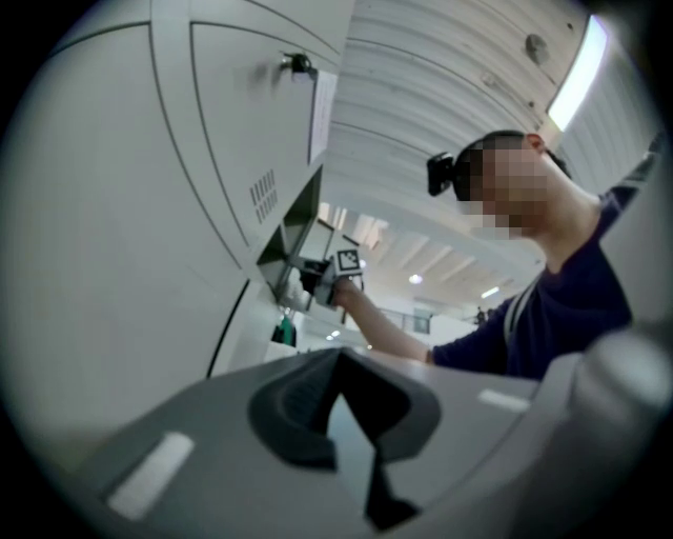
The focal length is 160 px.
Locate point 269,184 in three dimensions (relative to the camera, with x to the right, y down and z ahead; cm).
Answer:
(-10.6, -13.0, 21.6)

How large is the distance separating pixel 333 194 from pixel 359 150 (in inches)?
19.43

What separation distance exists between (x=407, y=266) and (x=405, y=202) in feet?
13.29

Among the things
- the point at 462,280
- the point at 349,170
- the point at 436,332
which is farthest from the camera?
the point at 436,332

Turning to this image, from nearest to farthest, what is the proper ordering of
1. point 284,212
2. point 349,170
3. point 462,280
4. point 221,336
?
point 221,336, point 284,212, point 349,170, point 462,280

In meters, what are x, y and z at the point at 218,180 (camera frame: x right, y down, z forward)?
(-0.114, -0.085, 0.118)

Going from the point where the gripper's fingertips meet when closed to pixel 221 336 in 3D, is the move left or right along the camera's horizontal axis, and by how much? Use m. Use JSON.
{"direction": "left", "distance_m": 0.175}

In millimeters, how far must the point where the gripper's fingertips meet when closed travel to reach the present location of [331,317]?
463

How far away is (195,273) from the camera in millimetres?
123

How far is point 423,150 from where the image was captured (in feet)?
3.65

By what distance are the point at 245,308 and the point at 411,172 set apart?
1726 millimetres

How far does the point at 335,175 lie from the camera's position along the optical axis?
153.6 centimetres

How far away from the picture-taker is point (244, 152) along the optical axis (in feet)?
0.45

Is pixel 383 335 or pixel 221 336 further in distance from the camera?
pixel 383 335

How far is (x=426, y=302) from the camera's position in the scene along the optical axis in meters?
6.03

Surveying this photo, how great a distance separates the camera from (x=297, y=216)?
68.6cm

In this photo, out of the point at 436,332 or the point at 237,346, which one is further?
the point at 436,332

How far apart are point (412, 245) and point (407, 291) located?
7.399 ft

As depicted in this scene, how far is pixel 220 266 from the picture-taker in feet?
0.53

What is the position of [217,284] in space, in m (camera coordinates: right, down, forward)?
(-0.145, 0.019, 0.162)

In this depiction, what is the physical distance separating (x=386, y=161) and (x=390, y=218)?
56.9 centimetres

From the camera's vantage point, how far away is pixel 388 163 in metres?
1.32

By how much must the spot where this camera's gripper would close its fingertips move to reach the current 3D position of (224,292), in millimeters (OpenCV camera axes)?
(-157, -23, 71)

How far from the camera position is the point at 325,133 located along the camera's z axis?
36.5cm

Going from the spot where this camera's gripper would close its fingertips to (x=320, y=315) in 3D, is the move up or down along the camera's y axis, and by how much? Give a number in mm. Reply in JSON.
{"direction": "down", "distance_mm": 105}

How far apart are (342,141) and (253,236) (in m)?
1.54
